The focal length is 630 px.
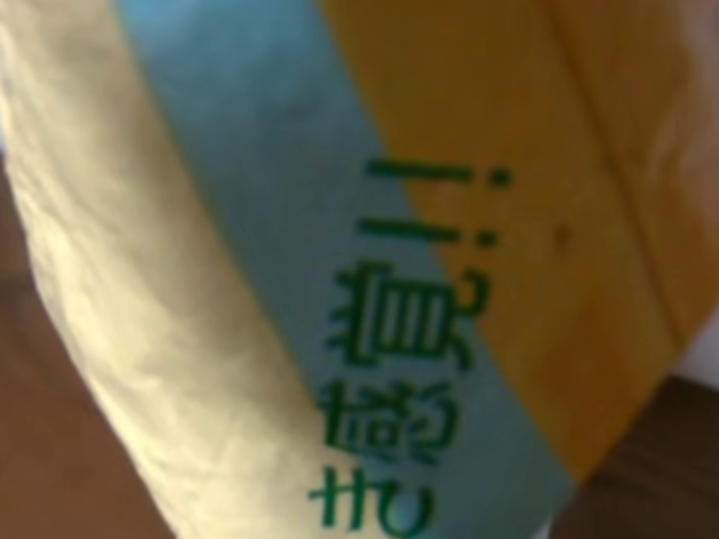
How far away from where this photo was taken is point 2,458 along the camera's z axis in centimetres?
32.5

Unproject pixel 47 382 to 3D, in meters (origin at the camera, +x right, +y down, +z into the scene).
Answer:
(-0.181, 0.066, 0.351)

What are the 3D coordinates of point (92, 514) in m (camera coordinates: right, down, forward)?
(-0.135, 0.124, 0.309)

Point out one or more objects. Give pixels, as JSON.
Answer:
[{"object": "snack bag", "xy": [417, 223]}]

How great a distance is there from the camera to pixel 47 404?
13.50 inches

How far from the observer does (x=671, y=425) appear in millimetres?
340

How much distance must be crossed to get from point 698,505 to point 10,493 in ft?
1.114

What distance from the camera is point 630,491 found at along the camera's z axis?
32.1cm

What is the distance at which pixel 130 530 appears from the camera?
305 millimetres

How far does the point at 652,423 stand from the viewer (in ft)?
1.119

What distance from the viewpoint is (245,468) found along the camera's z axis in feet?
0.216

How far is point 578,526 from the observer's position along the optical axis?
311 millimetres
